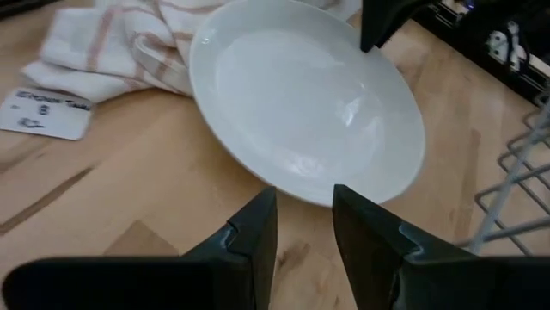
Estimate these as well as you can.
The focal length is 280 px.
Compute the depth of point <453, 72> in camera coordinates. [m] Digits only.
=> 0.418
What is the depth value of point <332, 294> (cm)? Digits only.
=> 19.2
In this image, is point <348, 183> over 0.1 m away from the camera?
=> yes
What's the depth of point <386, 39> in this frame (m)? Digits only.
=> 0.293
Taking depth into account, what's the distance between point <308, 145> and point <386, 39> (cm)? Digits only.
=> 15.3
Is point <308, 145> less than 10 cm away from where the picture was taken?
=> no
